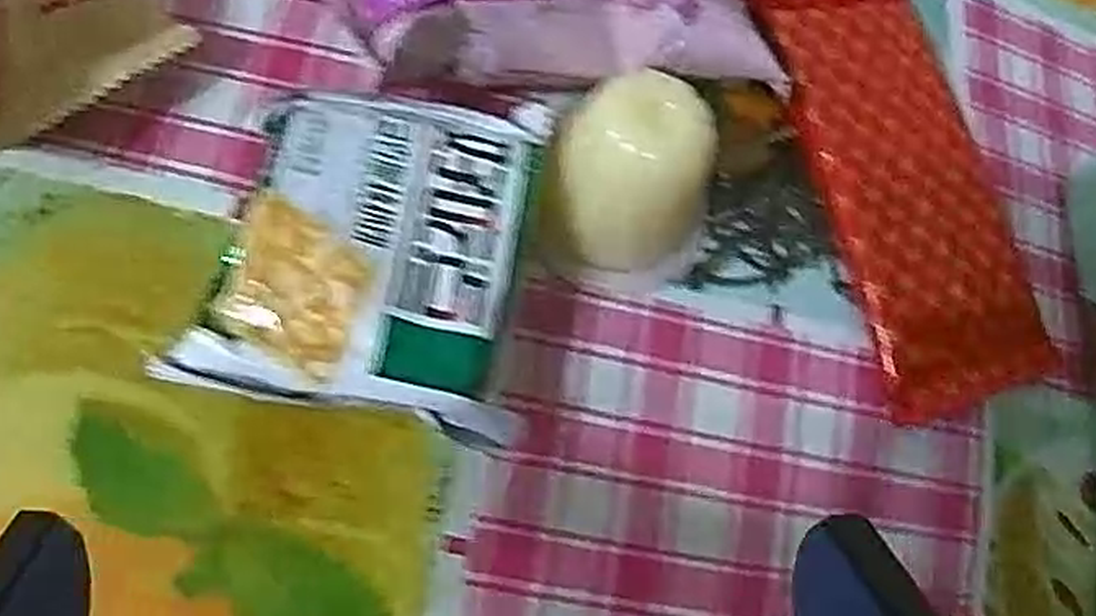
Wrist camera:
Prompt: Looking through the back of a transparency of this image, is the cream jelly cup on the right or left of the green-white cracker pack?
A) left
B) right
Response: A

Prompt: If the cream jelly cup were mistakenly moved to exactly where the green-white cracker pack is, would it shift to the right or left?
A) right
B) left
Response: B

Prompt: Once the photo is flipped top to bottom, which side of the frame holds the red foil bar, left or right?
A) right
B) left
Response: A

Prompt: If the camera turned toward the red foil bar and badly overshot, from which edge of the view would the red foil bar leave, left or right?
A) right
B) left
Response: B

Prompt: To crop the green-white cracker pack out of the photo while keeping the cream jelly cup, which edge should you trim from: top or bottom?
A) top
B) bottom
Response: B

